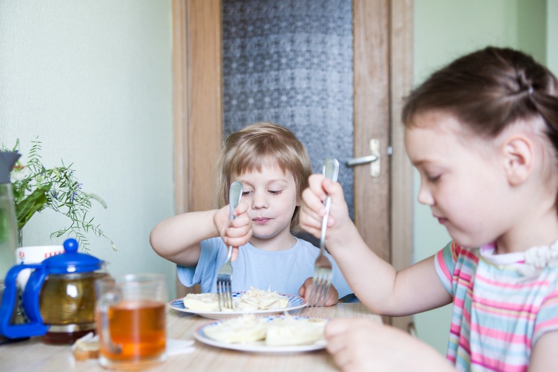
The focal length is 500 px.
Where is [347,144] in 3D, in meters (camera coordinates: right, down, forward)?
(0.32, -0.20, 2.36)

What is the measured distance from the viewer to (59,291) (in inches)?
27.6

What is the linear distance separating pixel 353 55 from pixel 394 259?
976mm

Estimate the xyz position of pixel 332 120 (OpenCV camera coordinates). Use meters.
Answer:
(0.25, -0.31, 2.37)

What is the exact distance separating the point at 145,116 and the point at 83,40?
56 cm

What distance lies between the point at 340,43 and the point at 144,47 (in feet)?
3.02

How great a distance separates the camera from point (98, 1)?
1.62 meters

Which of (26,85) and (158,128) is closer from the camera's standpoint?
(26,85)

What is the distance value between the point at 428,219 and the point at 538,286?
1590mm

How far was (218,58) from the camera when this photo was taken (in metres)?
2.44

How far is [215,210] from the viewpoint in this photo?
1145mm

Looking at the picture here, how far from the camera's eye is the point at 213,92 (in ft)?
8.00

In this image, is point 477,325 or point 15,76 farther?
point 15,76

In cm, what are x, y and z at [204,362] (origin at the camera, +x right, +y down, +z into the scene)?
(-9, 22, 62)

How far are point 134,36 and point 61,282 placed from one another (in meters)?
1.45

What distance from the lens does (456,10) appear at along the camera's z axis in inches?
89.4

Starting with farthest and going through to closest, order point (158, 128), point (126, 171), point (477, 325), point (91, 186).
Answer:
1. point (158, 128)
2. point (126, 171)
3. point (91, 186)
4. point (477, 325)

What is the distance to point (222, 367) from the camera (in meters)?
0.60

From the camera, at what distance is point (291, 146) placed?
1.55m

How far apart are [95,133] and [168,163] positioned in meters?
0.82

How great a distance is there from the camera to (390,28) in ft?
7.61

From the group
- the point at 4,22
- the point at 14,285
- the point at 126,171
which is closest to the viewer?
the point at 14,285
